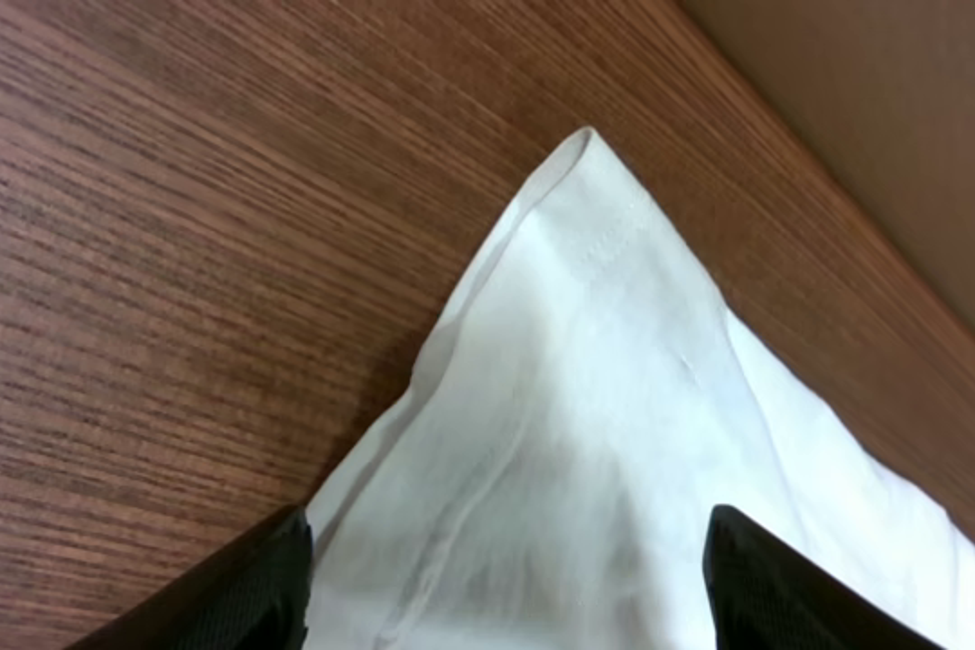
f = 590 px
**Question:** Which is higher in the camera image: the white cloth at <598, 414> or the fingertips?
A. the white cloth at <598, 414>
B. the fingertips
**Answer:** A.

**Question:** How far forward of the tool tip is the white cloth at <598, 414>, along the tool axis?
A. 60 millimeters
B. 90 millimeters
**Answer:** A.

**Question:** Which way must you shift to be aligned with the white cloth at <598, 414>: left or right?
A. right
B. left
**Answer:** A.

